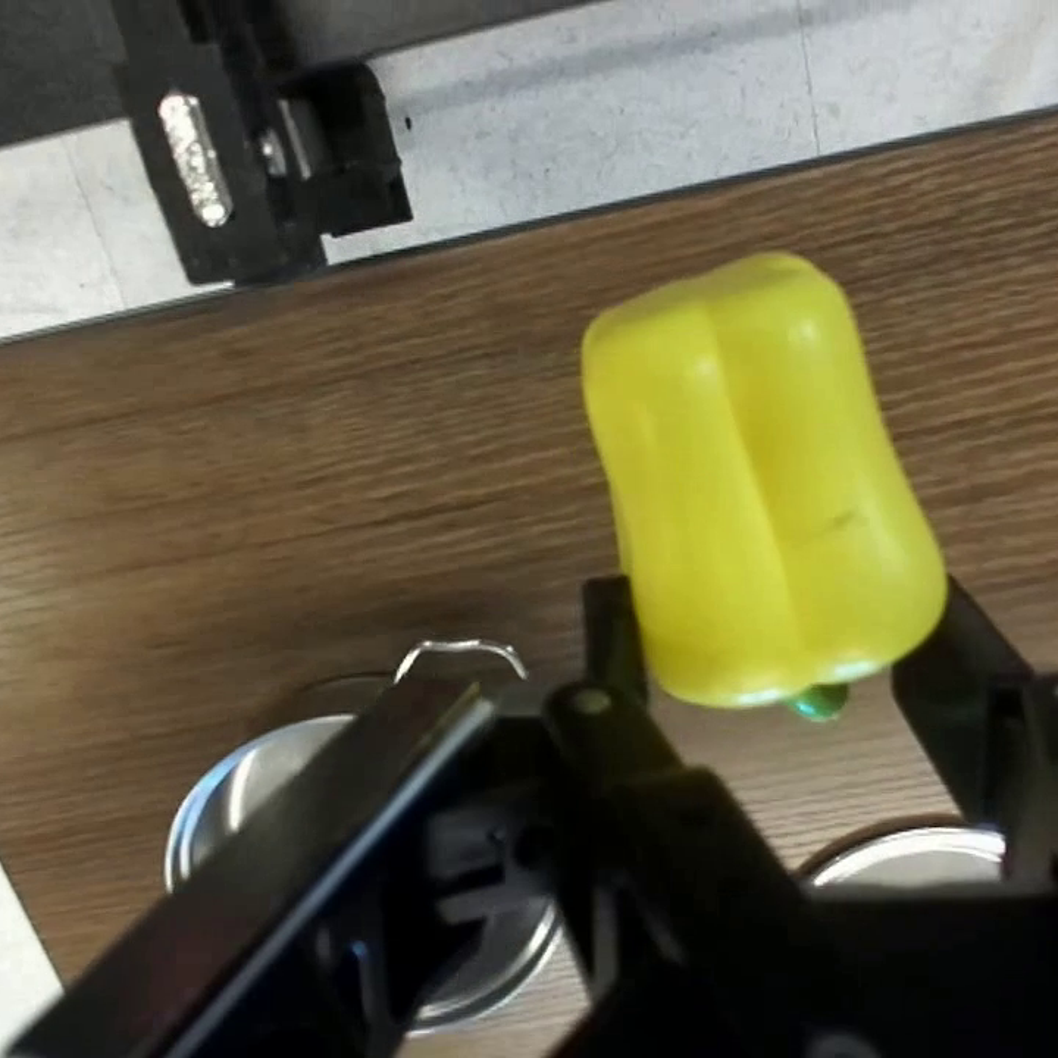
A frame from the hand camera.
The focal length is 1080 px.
Please tell me how long the yellow pepper is.
Answer: That's around 6.6 centimetres.
Could you tell me whether the yellow pepper would fit into a gap 6.6 centimetres wide?
Answer: Yes.
Compare the depth of the yellow pepper and the black bracket. Which is farther?
Answer: The black bracket is more distant.
